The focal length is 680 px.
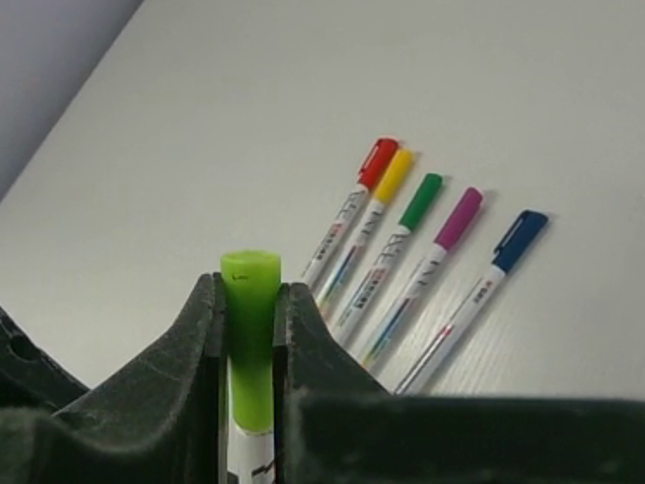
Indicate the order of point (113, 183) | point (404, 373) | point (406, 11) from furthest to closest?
point (113, 183), point (406, 11), point (404, 373)

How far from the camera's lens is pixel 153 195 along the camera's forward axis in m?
0.62

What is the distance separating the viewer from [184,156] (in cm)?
62.4

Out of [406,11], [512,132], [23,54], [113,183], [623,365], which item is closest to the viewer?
[623,365]

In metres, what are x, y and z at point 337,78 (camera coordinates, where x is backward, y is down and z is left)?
(-0.567, -0.137, -0.012)

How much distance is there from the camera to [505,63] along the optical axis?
479 millimetres

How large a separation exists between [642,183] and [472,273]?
4.16 inches

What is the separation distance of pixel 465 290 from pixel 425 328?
0.106 feet

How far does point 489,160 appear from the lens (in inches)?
17.50

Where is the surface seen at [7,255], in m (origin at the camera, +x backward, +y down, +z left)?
(-0.701, 0.015, 0.331)

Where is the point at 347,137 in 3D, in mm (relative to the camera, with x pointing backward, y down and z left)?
(-525, -80, -19)

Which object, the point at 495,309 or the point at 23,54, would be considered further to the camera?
the point at 23,54

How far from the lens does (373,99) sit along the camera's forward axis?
1.740 feet

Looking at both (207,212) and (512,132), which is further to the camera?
(207,212)

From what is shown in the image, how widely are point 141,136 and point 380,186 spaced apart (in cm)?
31.7

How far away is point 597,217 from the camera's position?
0.39m

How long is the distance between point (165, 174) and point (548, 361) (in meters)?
0.39

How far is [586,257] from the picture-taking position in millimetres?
378

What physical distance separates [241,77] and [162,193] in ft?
0.44

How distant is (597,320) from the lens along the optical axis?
1.179 ft

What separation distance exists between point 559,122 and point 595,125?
2.3 cm

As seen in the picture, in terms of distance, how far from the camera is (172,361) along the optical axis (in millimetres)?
96

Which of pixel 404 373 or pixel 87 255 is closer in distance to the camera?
pixel 404 373
